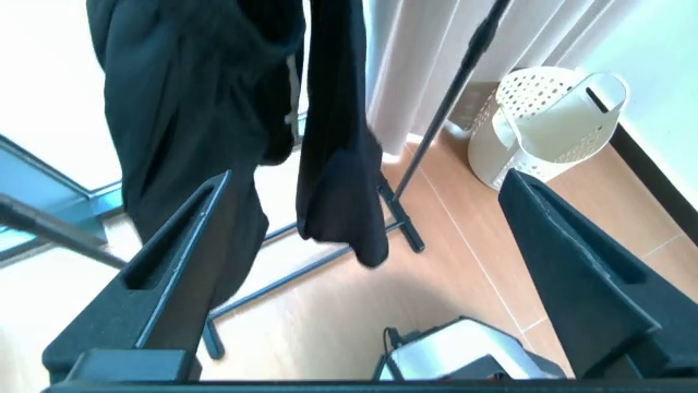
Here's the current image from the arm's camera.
Pixel [401, 369] appears at a camera distance of 0.88 m.
As far as I can tell, pixel [101, 187] is 1.18 m from the camera.
From the lens, pixel [21, 241] is about 1.16 m away.
